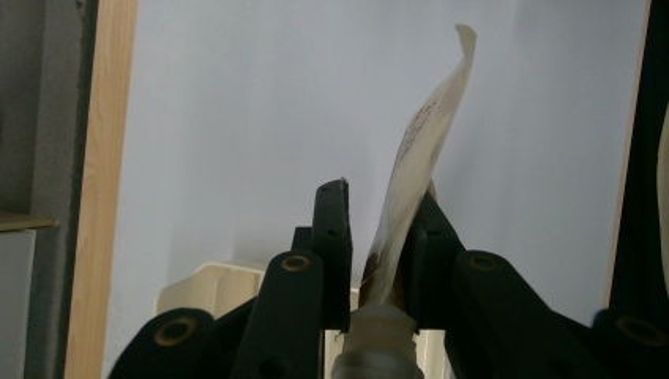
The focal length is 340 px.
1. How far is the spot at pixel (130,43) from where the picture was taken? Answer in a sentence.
The spot at pixel (130,43) sits 0.415 m from the camera.
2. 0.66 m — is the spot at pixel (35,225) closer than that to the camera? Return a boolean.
false
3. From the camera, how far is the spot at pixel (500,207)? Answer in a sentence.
The spot at pixel (500,207) is at a depth of 0.280 m.
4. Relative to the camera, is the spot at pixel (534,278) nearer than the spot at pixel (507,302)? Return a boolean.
false
